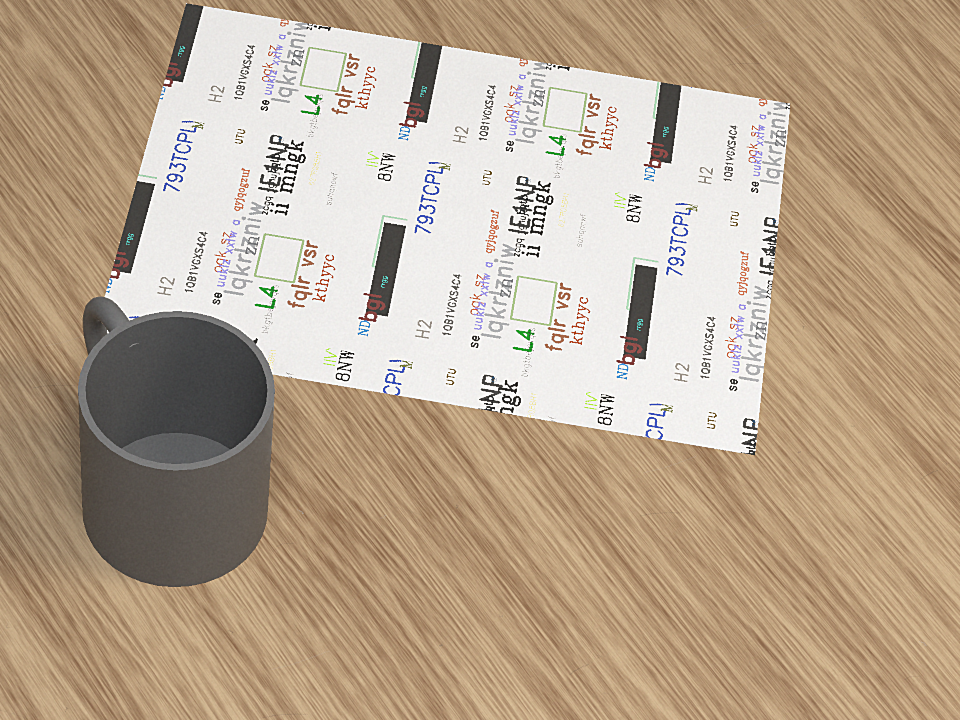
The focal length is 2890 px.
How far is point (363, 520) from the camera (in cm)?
123.5
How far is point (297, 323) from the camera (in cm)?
129.4
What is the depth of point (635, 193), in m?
1.357
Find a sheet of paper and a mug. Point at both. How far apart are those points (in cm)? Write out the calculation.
Sheet of paper: at (464, 225), depth ≈ 133.6 cm
Mug: at (173, 417), depth ≈ 123.9 cm
Gap in the image plane ≈ 15.2 cm
Depth gap = 133.6 - 123.9 = 9.7 cm
Straight-line distance = √(gap in the image plane² + depth gap²) = √(15.2² + 9.7²) = 18.0 cm
